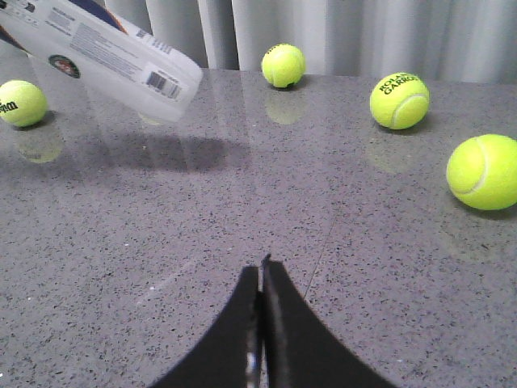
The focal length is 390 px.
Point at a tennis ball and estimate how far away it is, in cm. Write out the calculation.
Pixel: (399, 99)
Edge pixels: (399, 73), (399, 128)
Span in pixels = 128 - 73 = 55 px
Actual span ≈ 6.2 cm
Distance = focal length * actual span / span in pixels = 390 * 6.2 / 55 = 44.0 cm
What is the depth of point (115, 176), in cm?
45.4
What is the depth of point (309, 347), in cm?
7.3
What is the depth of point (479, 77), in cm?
56.9
